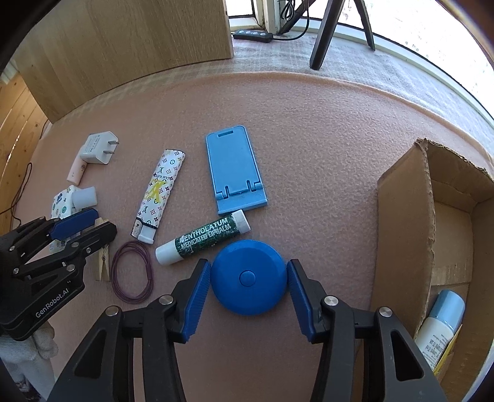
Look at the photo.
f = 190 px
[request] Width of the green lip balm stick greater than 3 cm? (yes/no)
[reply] No
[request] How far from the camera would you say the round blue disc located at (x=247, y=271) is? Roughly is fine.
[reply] 11 cm
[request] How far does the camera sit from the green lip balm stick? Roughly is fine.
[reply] 12 cm
